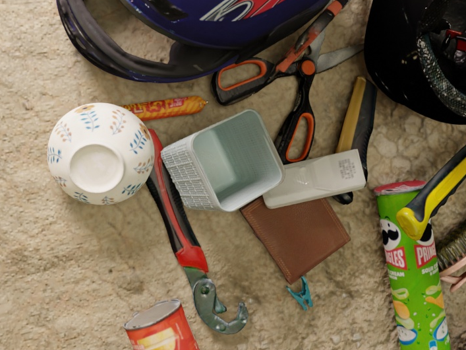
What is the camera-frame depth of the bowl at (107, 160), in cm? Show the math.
Edge pixels: (47, 153), (154, 153)
Real span across the line of sight ≈ 11.6 cm
Span in the image = 154 - 47 = 107 px
Focal length ≈ 600 px
Distance = focal length × real span / span in the image = 600 × 11.6 / 107 = 65.0 cm
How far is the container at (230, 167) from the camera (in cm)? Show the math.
Edge pixels: (177, 190), (273, 143)
Real span across the line of sight ≈ 12.0 cm
Span in the image = √((273 - 177)² + (190 - 143)²) = 107 px
Distance = focal length × real span / span in the image = 600 × 12.0 / 107 = 67.3 cm
